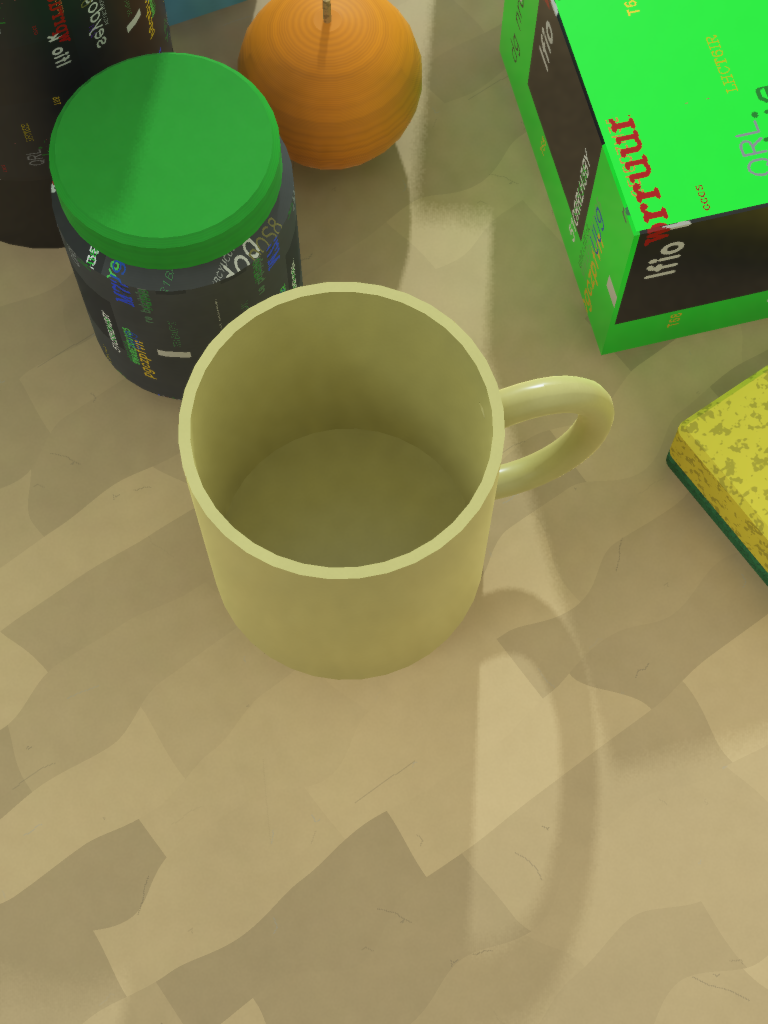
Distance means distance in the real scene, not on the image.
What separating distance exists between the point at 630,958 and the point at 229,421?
0.611 ft

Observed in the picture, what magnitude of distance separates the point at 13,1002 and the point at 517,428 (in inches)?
8.84

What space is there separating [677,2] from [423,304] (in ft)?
0.441

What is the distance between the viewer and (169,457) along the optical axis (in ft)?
1.662

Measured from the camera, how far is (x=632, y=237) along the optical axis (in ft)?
1.488

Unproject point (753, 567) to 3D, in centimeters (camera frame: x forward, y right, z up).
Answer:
(49.1, 11.1, -1.7)

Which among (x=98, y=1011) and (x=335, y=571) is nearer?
(x=335, y=571)

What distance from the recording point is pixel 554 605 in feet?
1.604

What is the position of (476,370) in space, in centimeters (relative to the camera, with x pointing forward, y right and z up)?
(42.0, 2.4, 3.6)

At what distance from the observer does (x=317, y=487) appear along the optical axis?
1.636 ft

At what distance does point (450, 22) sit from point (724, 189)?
0.155 m

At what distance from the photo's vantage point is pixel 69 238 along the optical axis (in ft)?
1.469

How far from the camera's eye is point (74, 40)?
0.447 m

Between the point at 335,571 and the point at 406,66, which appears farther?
the point at 406,66

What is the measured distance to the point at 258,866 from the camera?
0.460 meters

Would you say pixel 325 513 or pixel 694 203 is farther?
pixel 325 513

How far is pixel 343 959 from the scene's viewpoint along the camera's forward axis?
45.1 cm
